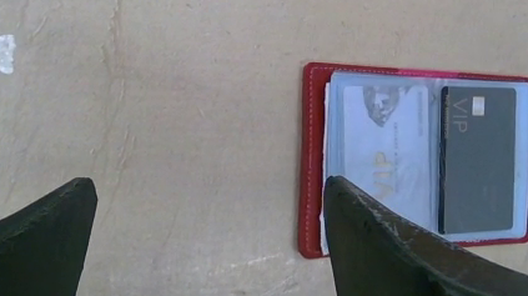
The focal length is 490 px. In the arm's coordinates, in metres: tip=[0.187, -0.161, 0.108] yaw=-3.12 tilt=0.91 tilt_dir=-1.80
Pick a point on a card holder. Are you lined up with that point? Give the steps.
Card holder: at (416, 159)
Spot straight below the gripper: (158, 164)
Offset right in the image ≈ 0.142 m
Offset up in the image ≈ 0.001 m
Image right, in the arm's axes = (cos(yaw), sin(yaw)) = (cos(-3.12), sin(-3.12)) = (-1.000, -0.022)
Image up, in the arm's axes = (-sin(yaw), cos(yaw)) = (0.022, -1.000)
Move = offset right × image right + offset up × image up = 0.142 × (-1.000, -0.022) + 0.001 × (0.022, -1.000) = (-0.142, -0.004) m
New position = tip + move = (0.187, -0.161) + (-0.142, -0.004) = (0.045, -0.165) m
Length of the move = √((-0.142)² + (-0.004)²) = 0.142 m
Lined up (within 0.02 m)? 0.142 ≥ 0.02, so no
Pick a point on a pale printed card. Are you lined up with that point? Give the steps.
Pale printed card: at (378, 143)
Spot straight below the gripper: (158, 164)
Offset right in the image ≈ 0.117 m
Offset up in the image ≈ 0.009 m
Image right, in the arm's axes = (cos(yaw), sin(yaw)) = (cos(-3.12), sin(-3.12)) = (-1.000, -0.022)
Image up, in the arm's axes = (-sin(yaw), cos(yaw)) = (0.022, -1.000)
Move = offset right × image right + offset up × image up = 0.117 × (-1.000, -0.022) + 0.009 × (0.022, -1.000) = (-0.117, -0.012) m
New position = tip + move = (0.187, -0.161) + (-0.117, -0.012) = (0.070, -0.173) m
Length of the move = √((-0.117)² + (-0.012)²) = 0.118 m
Lined up (within 0.02 m)? 0.118 ≥ 0.02, so no
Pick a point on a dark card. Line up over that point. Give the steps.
Dark card: at (478, 159)
Spot straight below the gripper: (158, 164)
Offset right in the image ≈ 0.185 m
Offset up in the image ≈ 0.000 m
Image right, in the arm's axes = (cos(yaw), sin(yaw)) = (cos(-3.12), sin(-3.12)) = (-1.000, -0.022)
Image up, in the arm's axes = (-sin(yaw), cos(yaw)) = (0.022, -1.000)
Move = offset right × image right + offset up × image up = 0.185 × (-1.000, -0.022) + 0.000 × (0.022, -1.000) = (-0.185, -0.004) m
New position = tip + move = (0.187, -0.161) + (-0.185, -0.004) = (0.002, -0.165) m
Length of the move = √((-0.185)² + (-0.004)²) = 0.185 m
Lined up to begin with (within 0.02 m)? 0.185 ≥ 0.02, so no
